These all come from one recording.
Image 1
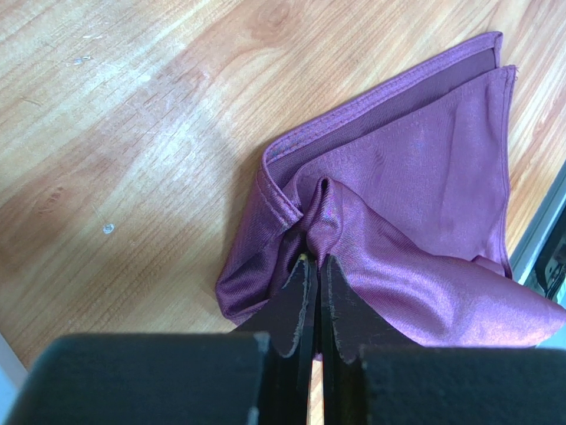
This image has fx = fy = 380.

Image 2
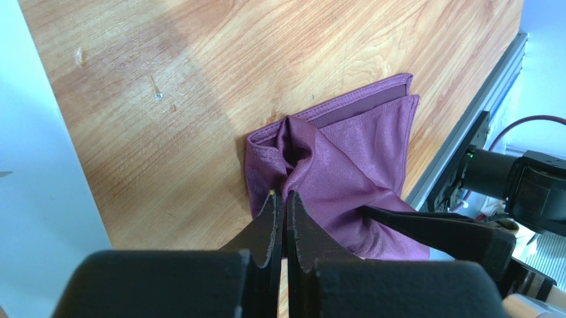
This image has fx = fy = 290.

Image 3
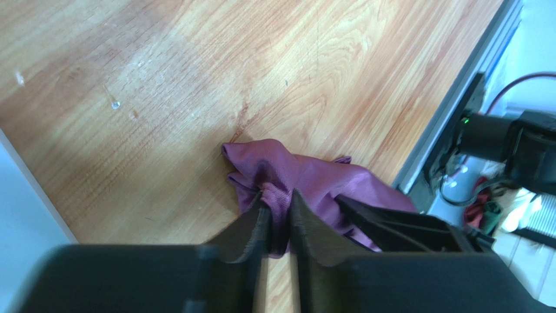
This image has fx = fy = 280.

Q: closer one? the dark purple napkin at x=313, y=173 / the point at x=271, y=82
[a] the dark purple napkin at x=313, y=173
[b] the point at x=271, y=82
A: b
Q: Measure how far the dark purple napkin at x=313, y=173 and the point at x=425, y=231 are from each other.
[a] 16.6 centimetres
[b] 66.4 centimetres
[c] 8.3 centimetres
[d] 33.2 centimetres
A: c
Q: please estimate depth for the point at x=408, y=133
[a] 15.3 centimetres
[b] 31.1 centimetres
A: b
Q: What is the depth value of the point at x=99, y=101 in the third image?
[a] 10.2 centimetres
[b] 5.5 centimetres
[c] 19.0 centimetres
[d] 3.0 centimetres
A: a
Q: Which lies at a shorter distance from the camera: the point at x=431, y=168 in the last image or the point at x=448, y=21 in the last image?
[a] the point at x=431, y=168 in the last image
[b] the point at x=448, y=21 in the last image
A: b
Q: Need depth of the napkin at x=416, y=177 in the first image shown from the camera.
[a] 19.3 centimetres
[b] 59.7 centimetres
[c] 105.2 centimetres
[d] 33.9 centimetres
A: a
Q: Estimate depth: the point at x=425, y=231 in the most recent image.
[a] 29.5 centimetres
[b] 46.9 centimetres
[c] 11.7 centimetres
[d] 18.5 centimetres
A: d
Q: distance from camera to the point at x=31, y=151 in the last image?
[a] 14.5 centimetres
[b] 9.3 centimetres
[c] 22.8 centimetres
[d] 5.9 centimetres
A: b
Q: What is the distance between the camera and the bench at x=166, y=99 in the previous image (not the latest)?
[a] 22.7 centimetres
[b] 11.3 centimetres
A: b
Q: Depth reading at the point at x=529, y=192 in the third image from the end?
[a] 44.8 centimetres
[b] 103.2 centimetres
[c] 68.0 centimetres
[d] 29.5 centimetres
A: d
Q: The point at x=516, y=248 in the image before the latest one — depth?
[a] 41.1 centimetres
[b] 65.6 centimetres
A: b
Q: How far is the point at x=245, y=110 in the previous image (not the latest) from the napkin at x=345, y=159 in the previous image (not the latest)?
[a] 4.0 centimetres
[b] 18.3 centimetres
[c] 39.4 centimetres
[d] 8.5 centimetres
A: d
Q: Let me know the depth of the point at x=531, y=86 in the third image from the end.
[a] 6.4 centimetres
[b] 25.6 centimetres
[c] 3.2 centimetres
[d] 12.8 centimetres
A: b
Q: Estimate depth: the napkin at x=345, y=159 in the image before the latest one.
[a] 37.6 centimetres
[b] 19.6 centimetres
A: b
